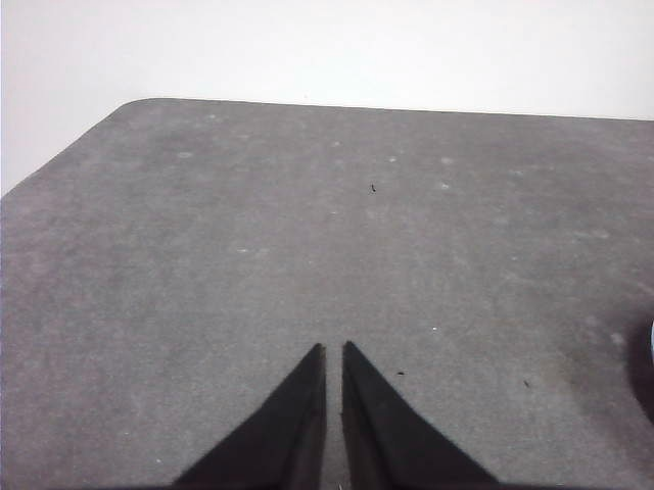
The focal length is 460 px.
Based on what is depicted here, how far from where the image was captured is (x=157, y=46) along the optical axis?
0.67 m

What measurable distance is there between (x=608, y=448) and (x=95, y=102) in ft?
2.50

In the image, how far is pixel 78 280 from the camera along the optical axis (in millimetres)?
334

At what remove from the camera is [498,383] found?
0.27 meters

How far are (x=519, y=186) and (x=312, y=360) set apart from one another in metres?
0.45

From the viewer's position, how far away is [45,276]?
0.34 m

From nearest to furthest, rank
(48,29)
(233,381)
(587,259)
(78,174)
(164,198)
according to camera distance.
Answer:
(233,381) → (587,259) → (164,198) → (78,174) → (48,29)

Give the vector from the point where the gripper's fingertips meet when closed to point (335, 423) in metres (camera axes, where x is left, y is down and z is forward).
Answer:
(0.001, 0.063, 0.120)

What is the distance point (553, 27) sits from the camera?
0.66 meters

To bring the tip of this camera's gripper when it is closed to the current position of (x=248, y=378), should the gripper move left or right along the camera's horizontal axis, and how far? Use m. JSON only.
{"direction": "left", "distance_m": 0.050}

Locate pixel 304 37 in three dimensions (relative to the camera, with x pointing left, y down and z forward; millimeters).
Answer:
(44, -297, 662)

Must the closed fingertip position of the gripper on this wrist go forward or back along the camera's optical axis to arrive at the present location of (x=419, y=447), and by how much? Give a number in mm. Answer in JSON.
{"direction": "back", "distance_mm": 48}

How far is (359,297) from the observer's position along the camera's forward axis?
13.09 inches

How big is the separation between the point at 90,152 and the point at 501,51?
56.6cm

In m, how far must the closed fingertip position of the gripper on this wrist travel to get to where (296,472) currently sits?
0.04

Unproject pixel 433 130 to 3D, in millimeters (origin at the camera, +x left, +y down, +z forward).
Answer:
(-138, -162, 649)

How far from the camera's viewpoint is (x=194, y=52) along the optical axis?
2.207ft

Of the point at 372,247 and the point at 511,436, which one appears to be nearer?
the point at 511,436

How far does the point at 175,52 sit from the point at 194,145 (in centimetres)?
20.1

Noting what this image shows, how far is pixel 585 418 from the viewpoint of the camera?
25.3 centimetres

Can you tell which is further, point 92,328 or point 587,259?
point 587,259

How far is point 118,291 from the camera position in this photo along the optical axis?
32.6cm

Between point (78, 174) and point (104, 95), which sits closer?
point (78, 174)

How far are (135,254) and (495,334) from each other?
0.27 m

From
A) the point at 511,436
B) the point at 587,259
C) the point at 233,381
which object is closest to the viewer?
the point at 511,436

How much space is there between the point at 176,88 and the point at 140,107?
0.06 m

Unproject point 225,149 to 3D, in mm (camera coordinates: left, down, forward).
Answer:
(131, -115, 555)
